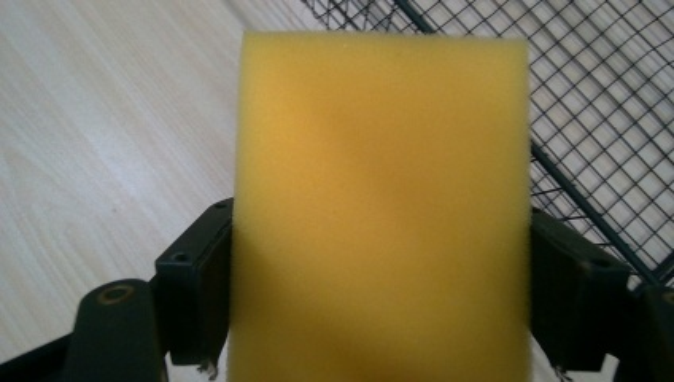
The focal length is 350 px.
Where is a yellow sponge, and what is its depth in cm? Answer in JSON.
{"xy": [382, 207], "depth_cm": 7.2}
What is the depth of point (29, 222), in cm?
18.8
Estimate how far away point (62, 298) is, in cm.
18.3
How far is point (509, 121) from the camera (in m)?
0.074
